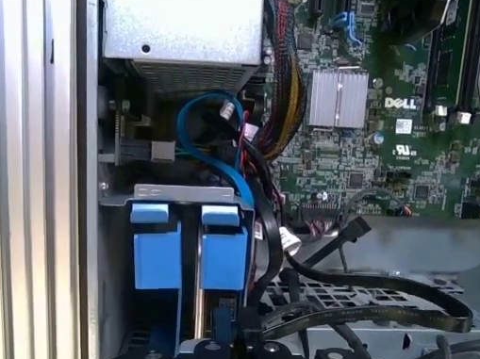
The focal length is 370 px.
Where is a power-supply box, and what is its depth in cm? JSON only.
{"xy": [185, 15], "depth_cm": 14.4}
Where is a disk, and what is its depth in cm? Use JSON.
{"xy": [157, 246], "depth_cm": 16.7}
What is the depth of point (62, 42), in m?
0.30
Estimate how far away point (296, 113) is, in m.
0.22
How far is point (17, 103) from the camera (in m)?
0.30
